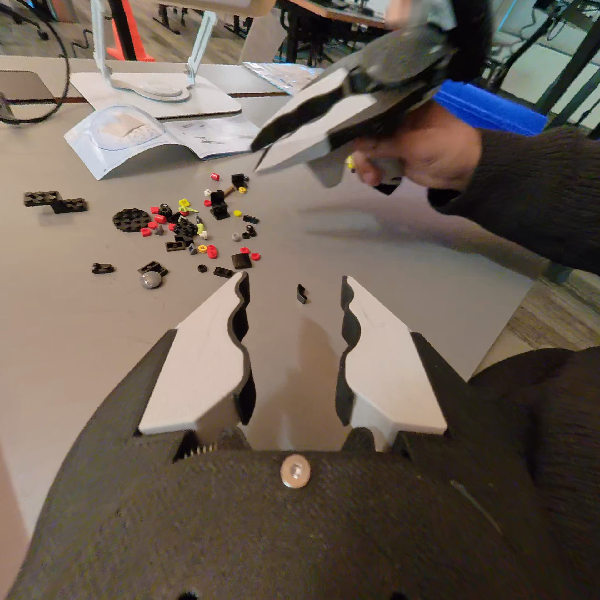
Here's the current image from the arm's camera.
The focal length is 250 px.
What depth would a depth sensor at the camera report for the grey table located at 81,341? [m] 0.174 m
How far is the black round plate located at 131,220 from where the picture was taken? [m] 0.245 m
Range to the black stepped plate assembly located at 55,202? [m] 0.225 m
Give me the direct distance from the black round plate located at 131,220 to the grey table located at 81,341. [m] 0.128 m
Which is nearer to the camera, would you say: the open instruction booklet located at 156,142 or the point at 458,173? The point at 458,173
